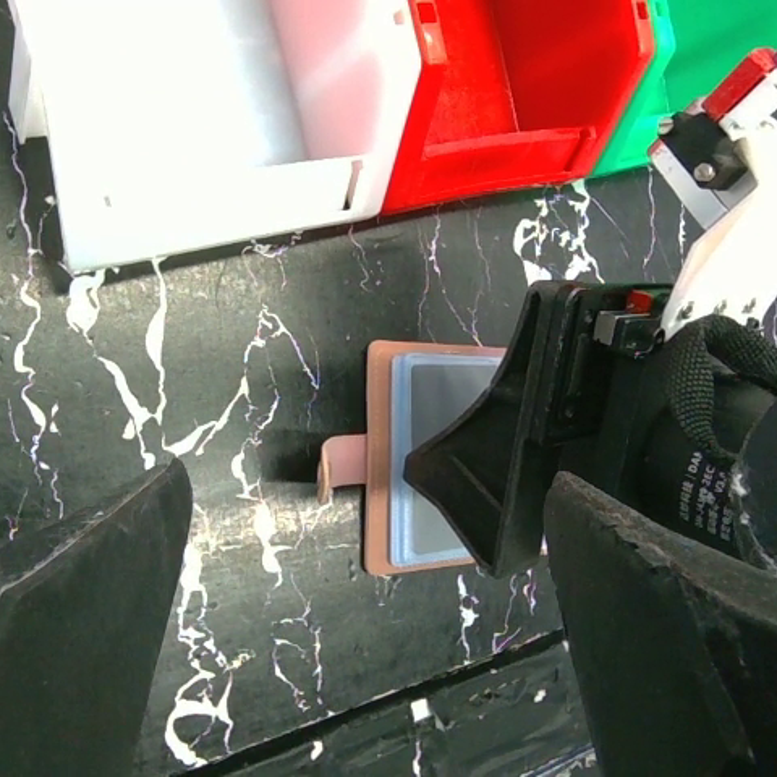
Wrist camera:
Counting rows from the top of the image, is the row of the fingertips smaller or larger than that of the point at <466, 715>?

smaller

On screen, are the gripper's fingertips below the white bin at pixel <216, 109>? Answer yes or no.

yes

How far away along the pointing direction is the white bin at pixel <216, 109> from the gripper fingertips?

18.2 centimeters

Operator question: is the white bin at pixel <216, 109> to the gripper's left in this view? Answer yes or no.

yes

